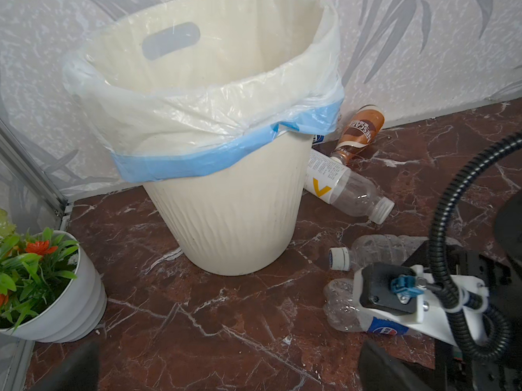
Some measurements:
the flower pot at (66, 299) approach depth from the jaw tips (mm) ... 179
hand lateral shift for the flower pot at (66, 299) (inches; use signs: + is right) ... -7.6
